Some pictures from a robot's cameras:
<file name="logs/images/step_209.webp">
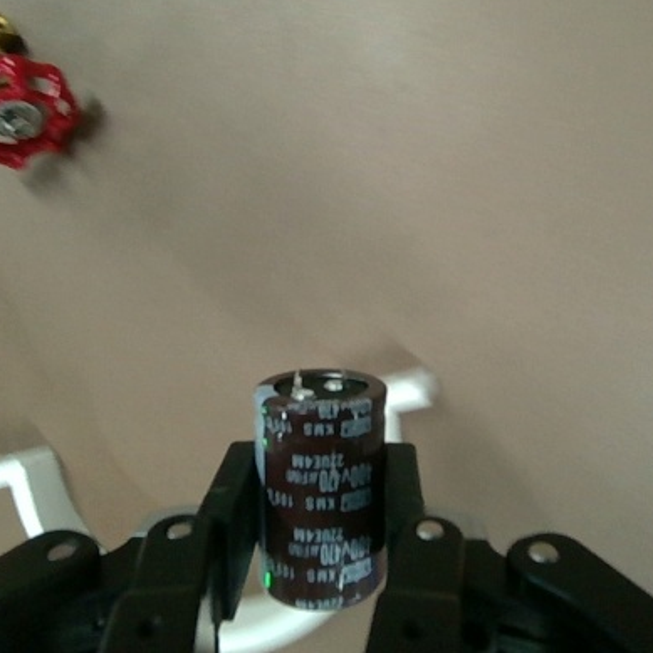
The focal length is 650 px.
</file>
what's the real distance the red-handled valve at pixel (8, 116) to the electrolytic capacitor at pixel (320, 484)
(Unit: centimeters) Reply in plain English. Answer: The actual distance between the red-handled valve at pixel (8, 116) and the electrolytic capacitor at pixel (320, 484) is close to 20.4 centimetres.
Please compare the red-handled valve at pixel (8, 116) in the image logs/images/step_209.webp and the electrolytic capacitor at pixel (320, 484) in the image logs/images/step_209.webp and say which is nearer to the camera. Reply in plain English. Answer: Of the two, the red-handled valve at pixel (8, 116) in the image logs/images/step_209.webp and the electrolytic capacitor at pixel (320, 484) in the image logs/images/step_209.webp, the one nearest the camera is the electrolytic capacitor.
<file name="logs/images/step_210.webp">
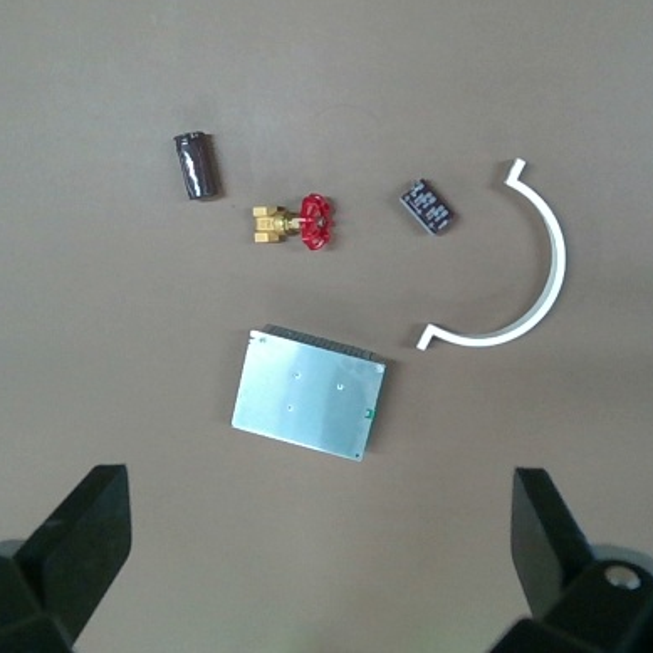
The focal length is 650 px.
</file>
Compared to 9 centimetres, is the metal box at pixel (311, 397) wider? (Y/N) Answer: Y
